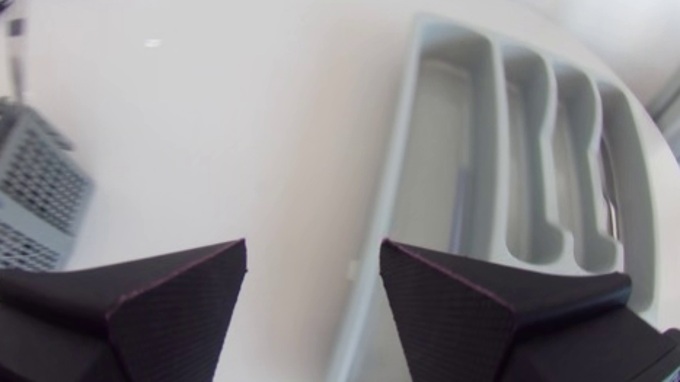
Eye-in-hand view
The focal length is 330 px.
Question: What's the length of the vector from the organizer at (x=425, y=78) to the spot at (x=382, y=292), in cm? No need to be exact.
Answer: The distance is about 22 centimetres.

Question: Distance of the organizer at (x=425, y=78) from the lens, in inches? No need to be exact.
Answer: 13 inches, roughly.

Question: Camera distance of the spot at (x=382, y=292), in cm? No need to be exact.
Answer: Looks like 23 centimetres.

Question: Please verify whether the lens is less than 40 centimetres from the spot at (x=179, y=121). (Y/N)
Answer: Y

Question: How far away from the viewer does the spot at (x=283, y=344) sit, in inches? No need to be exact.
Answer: Somewhere near 8 inches.

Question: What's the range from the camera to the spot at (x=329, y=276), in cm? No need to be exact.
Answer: Approximately 24 centimetres.

